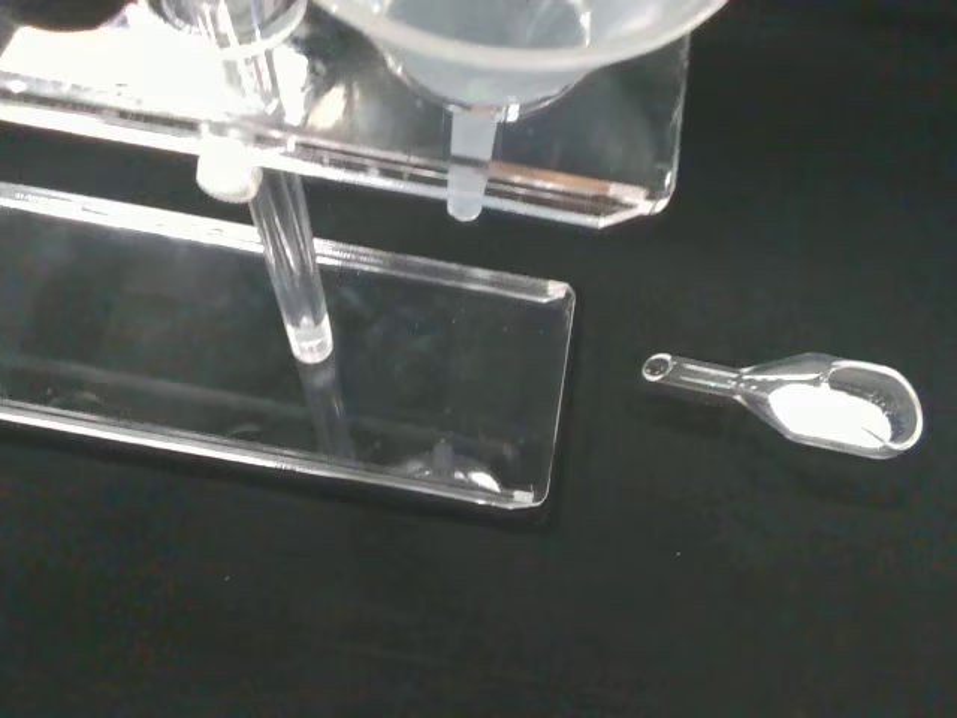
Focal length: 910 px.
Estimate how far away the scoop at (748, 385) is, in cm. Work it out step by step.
Actual size ≈ 10.6 cm
Edges: (644, 365), (922, 421)
Size in pixels = √((922 - 644)² + (421 - 365)²) = 284 px
Distance from the camera = focal length · actual size / size in pixels = 910 · 10.6 / 284 = 34.0 cm
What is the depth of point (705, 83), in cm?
43.2
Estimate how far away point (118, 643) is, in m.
0.31
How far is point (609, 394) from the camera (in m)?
0.36
